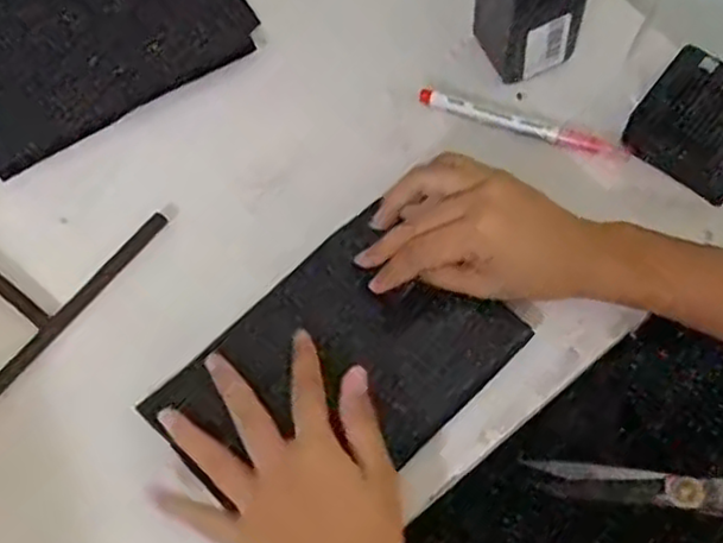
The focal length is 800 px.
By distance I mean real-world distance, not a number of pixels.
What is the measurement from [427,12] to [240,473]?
32.9 cm

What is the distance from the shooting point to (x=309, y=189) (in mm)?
511

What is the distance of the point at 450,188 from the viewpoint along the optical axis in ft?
1.470

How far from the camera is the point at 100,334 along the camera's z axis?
0.484 meters

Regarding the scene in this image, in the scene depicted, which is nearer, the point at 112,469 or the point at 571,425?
the point at 112,469

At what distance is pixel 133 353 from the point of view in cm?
47.8

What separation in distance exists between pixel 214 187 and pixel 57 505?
205 millimetres

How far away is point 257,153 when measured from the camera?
52.3 cm

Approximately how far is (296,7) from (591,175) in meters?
0.238

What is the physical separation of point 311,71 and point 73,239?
0.187 meters

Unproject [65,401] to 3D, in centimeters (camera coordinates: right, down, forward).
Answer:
(-16.6, 7.4, 47.2)

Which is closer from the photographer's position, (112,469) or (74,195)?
(112,469)

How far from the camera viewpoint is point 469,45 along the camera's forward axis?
54.0 cm

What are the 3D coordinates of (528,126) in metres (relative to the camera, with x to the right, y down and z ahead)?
(0.109, -0.093, 0.508)

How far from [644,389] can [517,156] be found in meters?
0.174

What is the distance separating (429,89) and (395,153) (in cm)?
4.9

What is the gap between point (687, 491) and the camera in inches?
18.93

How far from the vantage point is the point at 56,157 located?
1.788 feet

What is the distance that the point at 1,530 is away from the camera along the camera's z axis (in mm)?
451

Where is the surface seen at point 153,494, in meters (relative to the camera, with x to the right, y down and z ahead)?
(-0.106, 0.116, 0.429)
